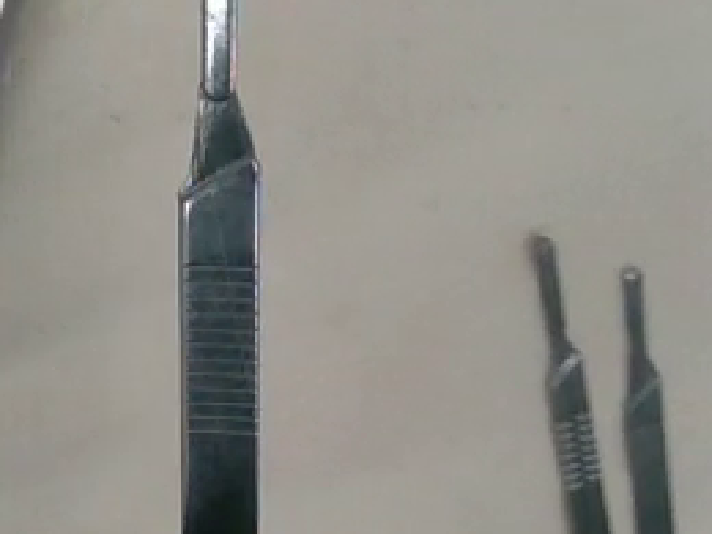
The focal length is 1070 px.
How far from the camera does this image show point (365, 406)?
0.225 metres

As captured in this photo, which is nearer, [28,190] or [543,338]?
[28,190]

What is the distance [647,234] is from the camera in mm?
235

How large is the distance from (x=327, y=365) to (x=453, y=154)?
0.049 metres

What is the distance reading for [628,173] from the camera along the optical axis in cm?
22.8

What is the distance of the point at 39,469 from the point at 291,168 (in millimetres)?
76

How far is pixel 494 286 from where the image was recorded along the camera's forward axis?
22.6 centimetres

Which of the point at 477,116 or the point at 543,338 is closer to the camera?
the point at 477,116

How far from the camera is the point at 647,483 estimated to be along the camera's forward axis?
10.28 inches

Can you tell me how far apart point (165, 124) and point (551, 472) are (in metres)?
0.123

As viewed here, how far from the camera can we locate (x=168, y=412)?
209 mm

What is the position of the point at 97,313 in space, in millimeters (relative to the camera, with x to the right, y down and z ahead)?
(-48, 9, 197)

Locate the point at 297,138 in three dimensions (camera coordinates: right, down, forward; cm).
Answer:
(-1.1, -2.3, 20.0)

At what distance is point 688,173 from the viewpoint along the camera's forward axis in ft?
0.764

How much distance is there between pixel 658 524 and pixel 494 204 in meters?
0.103

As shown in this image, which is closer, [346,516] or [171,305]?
[171,305]

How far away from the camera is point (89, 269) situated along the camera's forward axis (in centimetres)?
19.4

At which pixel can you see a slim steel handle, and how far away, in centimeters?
[220,250], 11.9 centimeters
